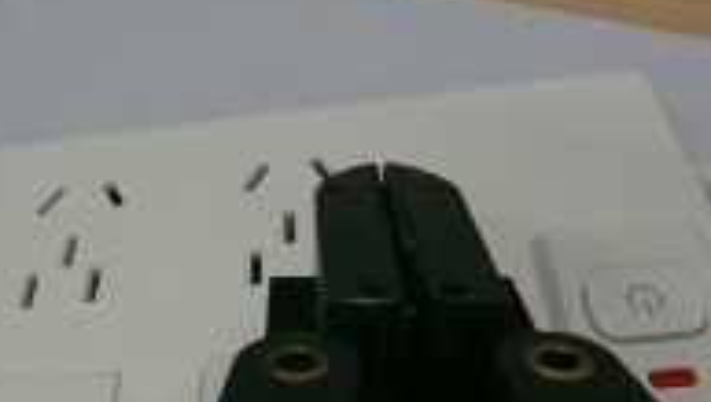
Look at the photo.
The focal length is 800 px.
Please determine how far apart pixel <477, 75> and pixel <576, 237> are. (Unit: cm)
8.4 centimeters.
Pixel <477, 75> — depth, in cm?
21.5 centimeters.
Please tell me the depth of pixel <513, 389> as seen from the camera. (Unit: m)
0.068 meters.
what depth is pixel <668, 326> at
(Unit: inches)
5.0 inches.
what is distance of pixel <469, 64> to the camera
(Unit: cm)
21.9 centimeters.
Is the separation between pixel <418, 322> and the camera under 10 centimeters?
Yes.
